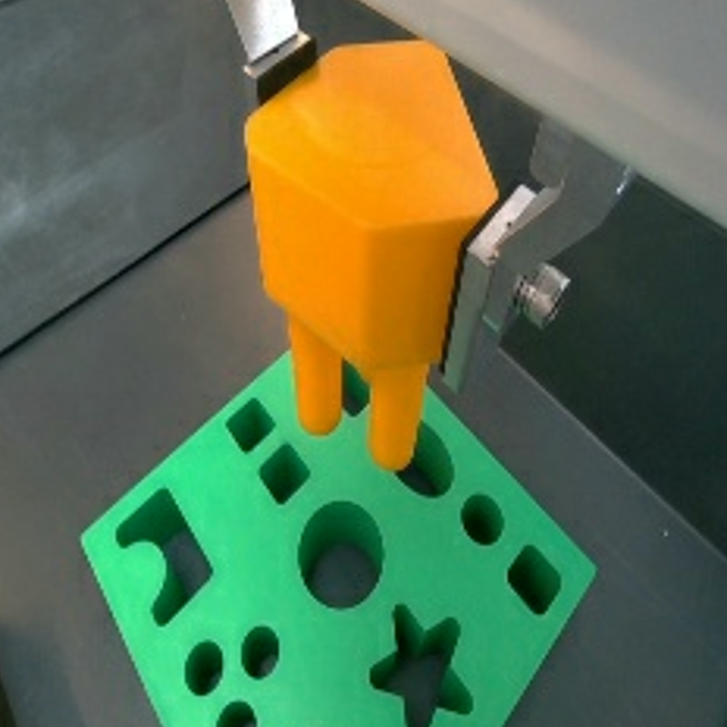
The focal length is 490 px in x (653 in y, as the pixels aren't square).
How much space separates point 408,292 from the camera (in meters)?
0.126

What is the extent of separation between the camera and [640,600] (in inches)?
13.26

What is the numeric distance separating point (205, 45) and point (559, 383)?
43.8 centimetres

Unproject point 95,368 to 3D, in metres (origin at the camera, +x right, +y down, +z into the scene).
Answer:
(-0.237, 0.003, 0.421)

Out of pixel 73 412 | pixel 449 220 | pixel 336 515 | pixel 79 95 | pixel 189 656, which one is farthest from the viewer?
pixel 79 95

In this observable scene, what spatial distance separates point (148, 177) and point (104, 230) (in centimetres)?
6.0

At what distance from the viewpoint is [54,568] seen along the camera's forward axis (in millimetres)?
338

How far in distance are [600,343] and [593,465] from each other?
0.239 ft

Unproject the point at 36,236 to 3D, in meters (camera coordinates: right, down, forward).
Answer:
(-0.302, -0.088, 0.436)

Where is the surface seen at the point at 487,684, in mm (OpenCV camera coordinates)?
(67, 131, 265)

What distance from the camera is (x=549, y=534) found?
0.306 m

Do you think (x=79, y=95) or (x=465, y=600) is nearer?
(x=465, y=600)

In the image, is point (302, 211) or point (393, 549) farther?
point (393, 549)

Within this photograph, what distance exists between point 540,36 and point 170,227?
0.488m

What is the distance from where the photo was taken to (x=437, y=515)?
1.018 ft

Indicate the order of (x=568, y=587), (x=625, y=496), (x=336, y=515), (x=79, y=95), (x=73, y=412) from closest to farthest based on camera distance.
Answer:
(x=568, y=587) < (x=336, y=515) < (x=625, y=496) < (x=73, y=412) < (x=79, y=95)

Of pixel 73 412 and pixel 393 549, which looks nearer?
pixel 393 549

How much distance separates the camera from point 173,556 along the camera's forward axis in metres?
0.338

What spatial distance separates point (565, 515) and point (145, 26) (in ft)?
1.694

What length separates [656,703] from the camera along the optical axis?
1.009 feet

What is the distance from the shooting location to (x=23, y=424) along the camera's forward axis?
393 mm

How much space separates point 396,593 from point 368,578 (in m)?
0.051

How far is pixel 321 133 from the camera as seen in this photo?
0.419 feet
